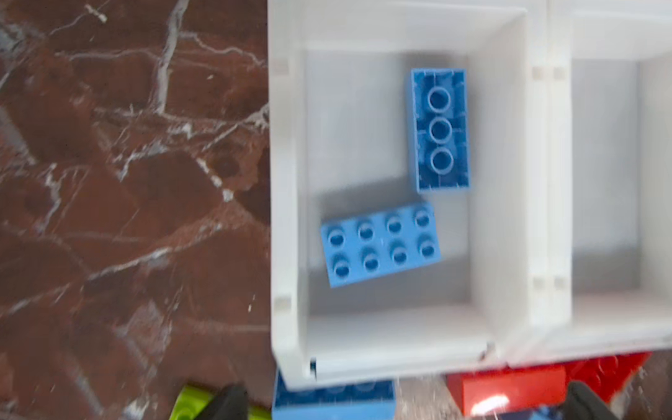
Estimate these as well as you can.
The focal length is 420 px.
What's the z-distance of the point at (35,128) from the camera? Tell me briefly. Answer: 24.5 cm, roughly.
the point at (289,28) or the point at (394,71) nearer to camera
Tell me briefly. Answer: Going with the point at (289,28).
Compare the depth of the point at (250,124) and the point at (546,53). Which is farther? Tell me briefly. Answer: The point at (250,124) is deeper.
the depth at the point at (242,157)? Tell me briefly. Answer: 24.8 cm, roughly.
Give the depth of the point at (212,75) relative to the camera. Tell me briefly. Answer: Depth: 24.4 cm.
Find the real distance, not the image one, between the point at (394,71) and the point at (250,124). Tell me briefly. Answer: Best guess: 8.8 cm.
